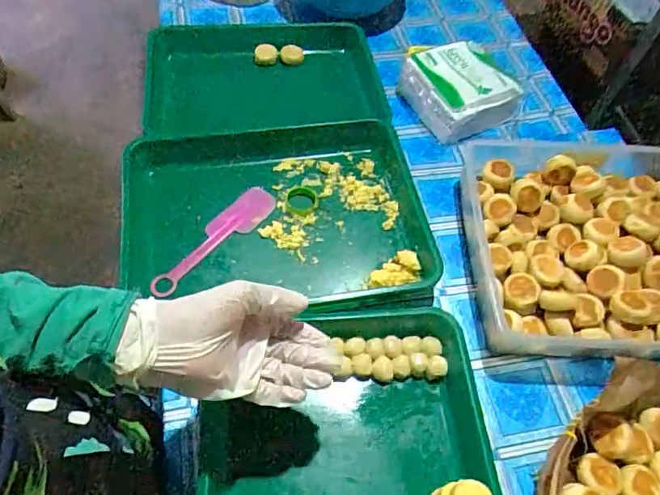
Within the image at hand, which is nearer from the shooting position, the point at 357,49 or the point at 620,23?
the point at 357,49

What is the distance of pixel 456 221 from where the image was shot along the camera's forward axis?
0.658 m

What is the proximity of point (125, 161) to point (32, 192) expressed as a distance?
3.790 feet

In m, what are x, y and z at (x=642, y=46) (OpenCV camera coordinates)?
(0.698, -0.449, 1.131)

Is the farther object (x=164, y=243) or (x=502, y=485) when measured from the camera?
(x=164, y=243)

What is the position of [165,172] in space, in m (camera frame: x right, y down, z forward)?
(-0.214, -0.097, 0.659)

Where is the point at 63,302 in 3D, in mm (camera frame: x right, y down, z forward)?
(-186, 38, 353)

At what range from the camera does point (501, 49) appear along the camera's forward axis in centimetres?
94.0

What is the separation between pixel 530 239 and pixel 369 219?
20.4cm

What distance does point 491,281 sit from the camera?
0.589m

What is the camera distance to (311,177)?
2.235ft

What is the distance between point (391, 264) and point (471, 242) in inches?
4.03

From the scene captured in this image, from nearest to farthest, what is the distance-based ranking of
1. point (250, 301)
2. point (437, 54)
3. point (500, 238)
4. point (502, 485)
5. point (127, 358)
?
point (127, 358)
point (250, 301)
point (502, 485)
point (500, 238)
point (437, 54)

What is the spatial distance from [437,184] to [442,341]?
24.3 cm

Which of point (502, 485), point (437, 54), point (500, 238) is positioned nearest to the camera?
point (502, 485)

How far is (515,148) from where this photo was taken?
660 mm

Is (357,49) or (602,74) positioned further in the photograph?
(602,74)

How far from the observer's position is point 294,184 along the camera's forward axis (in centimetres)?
67.4

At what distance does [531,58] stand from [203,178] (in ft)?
2.203

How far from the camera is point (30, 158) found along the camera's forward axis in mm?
1604

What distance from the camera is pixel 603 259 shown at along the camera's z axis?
0.600 m

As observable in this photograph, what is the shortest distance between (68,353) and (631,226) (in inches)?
24.52

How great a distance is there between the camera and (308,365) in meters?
0.438
